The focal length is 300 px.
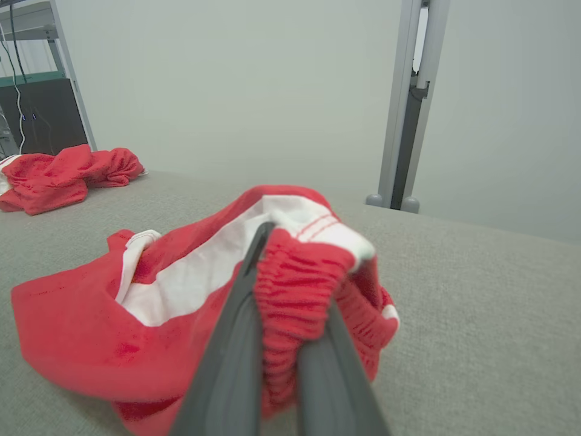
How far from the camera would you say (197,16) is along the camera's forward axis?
2.290 ft

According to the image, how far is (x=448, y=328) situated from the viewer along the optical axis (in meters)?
0.221

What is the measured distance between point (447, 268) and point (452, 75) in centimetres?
46.9

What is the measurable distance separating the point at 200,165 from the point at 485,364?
0.844 meters

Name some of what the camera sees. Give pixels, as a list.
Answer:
- gathered elastic hem [298, 284]

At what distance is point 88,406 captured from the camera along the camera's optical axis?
179 millimetres

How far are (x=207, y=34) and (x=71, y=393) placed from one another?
77.3 cm

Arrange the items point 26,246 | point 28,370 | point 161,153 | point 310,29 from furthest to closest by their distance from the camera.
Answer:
point 161,153
point 310,29
point 26,246
point 28,370

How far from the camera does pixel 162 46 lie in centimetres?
76.5

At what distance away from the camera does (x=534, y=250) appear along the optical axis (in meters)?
0.319

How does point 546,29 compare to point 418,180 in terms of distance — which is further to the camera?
point 418,180

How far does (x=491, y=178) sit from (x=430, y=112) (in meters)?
0.191

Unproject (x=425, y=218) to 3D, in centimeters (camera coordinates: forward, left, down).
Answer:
(39.4, -17.8, 0.1)

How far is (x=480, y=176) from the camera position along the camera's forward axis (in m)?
0.631

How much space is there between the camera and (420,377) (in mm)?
189

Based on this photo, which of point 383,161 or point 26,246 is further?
point 383,161

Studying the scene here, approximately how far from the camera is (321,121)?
0.701 meters

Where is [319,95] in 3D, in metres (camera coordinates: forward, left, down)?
(0.676, -0.067, -0.280)
